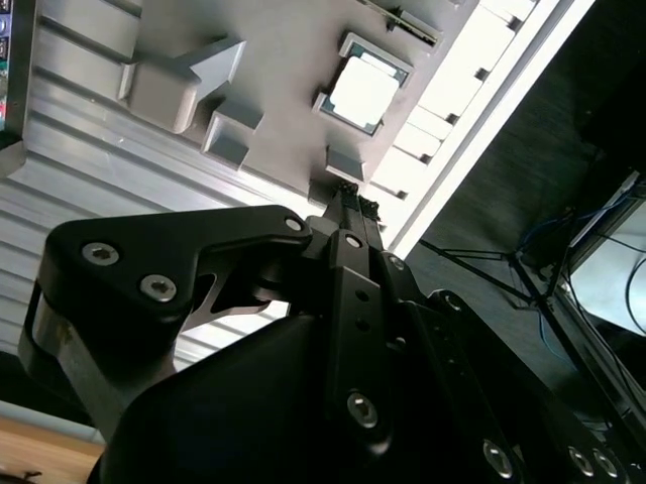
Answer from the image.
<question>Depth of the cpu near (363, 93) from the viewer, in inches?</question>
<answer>Close to 12.0 inches.</answer>
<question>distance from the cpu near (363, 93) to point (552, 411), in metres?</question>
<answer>Approximately 0.265 metres.</answer>
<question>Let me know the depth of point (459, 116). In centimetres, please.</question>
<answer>Depth: 33.6 centimetres.</answer>
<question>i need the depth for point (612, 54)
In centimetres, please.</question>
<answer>Roughly 106.4 centimetres.</answer>
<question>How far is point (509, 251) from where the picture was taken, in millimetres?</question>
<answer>Point (509, 251) sits about 1391 millimetres away.</answer>
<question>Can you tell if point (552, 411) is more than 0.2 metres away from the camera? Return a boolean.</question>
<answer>false</answer>
